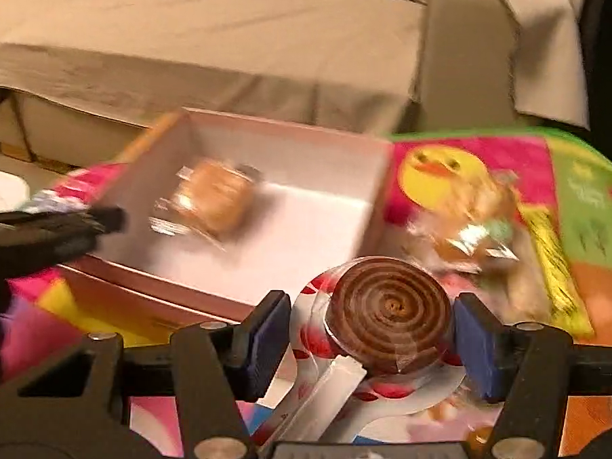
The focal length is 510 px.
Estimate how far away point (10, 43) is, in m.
1.027
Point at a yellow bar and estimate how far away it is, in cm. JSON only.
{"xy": [556, 274], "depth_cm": 37.7}
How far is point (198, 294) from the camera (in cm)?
27.2
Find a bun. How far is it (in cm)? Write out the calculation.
Location: (217, 196)
Opposite edges: (182, 179), (246, 218)
Apparent span = √((246 - 182)² + (218 - 179)²) = 75 px
Real span ≈ 6.4 cm
Distance from the camera = focal length × real span / apparent span = 510 × 6.4 / 75 = 43.5 cm
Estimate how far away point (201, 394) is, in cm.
7.0
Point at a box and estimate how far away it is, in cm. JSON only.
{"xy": [253, 132], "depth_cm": 43.9}
